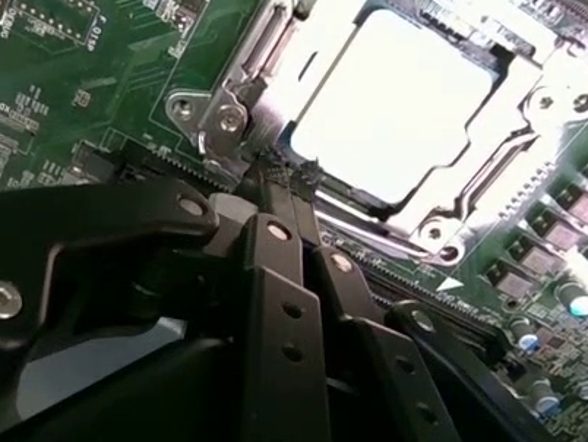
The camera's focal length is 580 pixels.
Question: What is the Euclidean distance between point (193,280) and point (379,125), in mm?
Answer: That's roughly 75 mm.

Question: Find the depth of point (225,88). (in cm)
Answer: I'd say 15 cm.

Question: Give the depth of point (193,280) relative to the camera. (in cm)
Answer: Estimated at 11 cm.

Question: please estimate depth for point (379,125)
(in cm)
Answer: I'd estimate 16 cm.

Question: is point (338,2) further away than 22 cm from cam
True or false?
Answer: False

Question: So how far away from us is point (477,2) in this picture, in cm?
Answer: I'd estimate 15 cm.

